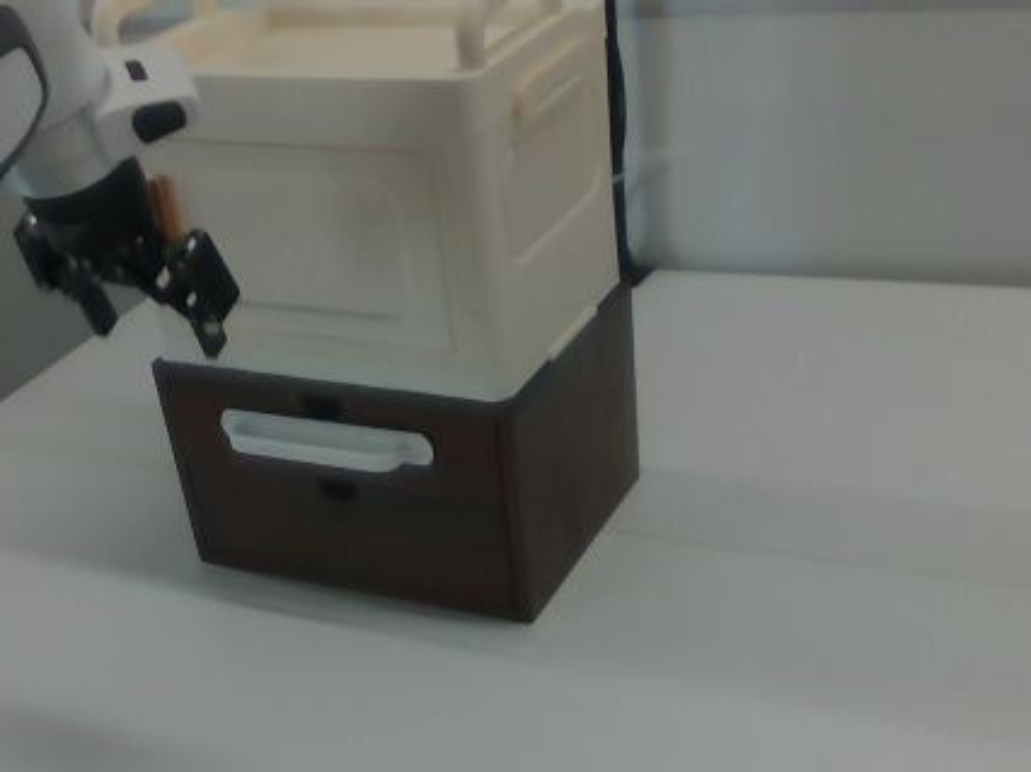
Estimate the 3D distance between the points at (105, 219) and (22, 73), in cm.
14.0
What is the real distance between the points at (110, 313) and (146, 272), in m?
0.102
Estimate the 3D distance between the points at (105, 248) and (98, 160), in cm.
6.6
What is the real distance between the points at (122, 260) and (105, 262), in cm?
2.0
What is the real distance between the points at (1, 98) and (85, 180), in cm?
11.2
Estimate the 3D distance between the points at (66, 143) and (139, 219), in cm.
8.4
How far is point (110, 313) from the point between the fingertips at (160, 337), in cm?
4.5
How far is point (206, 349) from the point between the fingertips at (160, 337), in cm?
5.0
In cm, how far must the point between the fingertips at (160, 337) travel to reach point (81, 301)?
6.0
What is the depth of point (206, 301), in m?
0.966
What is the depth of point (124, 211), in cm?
91.9
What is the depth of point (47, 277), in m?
1.018
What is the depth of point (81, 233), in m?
0.918
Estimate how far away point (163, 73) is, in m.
0.887
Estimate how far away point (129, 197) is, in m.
0.919
